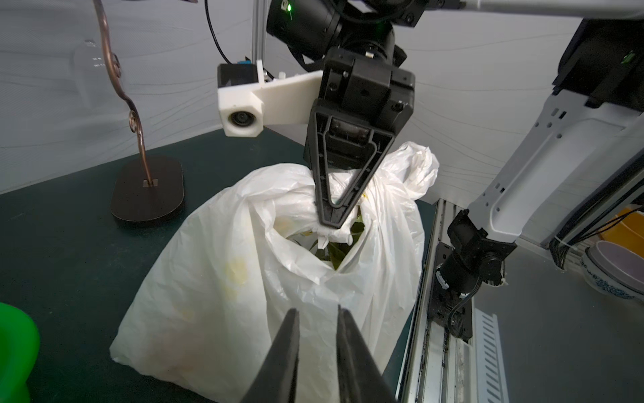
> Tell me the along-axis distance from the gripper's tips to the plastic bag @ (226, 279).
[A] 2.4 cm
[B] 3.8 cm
B
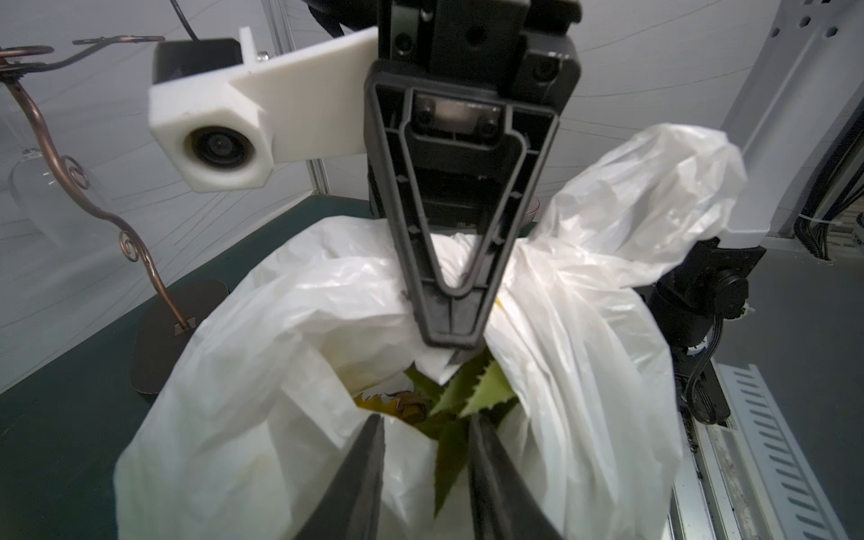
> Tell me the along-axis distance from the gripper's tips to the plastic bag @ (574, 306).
1.4 cm.
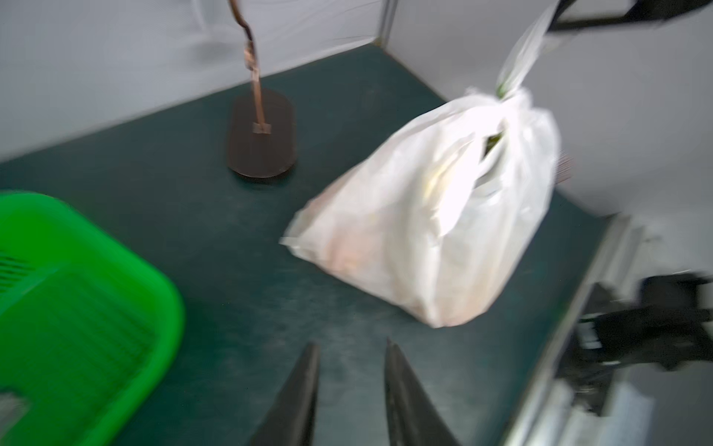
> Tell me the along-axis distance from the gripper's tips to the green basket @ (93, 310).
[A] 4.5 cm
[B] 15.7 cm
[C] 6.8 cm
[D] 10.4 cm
B
